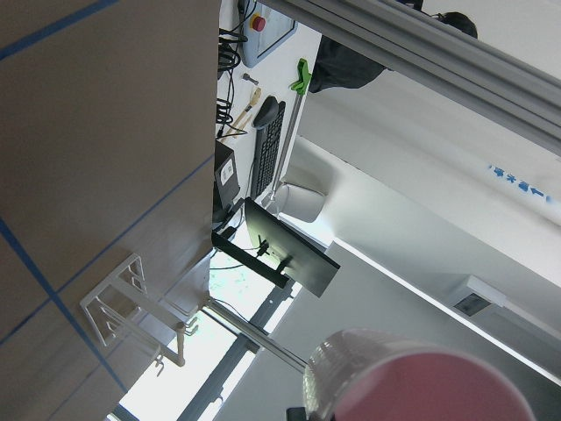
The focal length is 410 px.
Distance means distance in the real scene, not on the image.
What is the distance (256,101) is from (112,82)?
661 millimetres

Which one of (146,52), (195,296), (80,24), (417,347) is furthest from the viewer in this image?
(195,296)

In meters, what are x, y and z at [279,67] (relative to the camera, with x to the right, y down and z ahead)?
(-0.005, -0.411, 1.156)

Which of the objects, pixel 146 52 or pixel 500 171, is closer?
pixel 146 52

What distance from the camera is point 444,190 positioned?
7.837 feet

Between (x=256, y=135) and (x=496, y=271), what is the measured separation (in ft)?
5.844

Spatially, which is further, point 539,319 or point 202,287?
point 539,319

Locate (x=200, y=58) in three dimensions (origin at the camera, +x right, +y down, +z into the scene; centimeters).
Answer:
(-12.3, -23.6, 62.2)

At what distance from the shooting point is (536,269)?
86.45 inches

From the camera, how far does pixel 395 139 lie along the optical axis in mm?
2540

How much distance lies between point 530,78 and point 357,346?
359 mm

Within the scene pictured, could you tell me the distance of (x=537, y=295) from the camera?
7.524 ft

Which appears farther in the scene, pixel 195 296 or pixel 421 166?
pixel 421 166

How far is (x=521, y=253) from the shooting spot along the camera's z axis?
2234mm

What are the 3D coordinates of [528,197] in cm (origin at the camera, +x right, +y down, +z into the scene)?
(138.2, -8.4, 227.4)

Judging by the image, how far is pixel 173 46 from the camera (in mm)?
554

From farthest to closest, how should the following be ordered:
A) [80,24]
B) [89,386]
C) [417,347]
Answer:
[89,386], [80,24], [417,347]

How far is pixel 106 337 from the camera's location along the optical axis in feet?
2.910

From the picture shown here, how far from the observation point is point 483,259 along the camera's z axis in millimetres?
2335

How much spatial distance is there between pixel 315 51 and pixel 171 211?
0.807m

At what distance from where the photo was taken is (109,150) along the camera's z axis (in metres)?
0.556

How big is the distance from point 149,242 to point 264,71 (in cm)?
55.6

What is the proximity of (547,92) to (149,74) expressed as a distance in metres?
0.468
